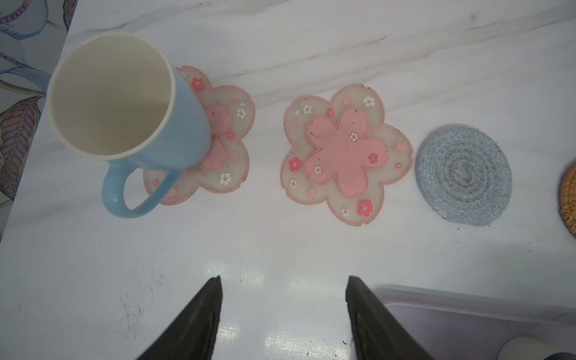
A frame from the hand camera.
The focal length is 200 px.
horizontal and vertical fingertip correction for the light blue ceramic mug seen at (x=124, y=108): 14.1 centimeters left and 5.7 centimeters up
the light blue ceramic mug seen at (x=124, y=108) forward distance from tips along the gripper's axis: 12.1 centimeters
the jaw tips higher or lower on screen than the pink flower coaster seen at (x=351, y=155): Lower
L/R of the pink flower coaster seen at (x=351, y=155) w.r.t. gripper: Right
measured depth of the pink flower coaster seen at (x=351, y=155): 23.4 centimeters
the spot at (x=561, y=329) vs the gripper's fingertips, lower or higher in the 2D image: Lower
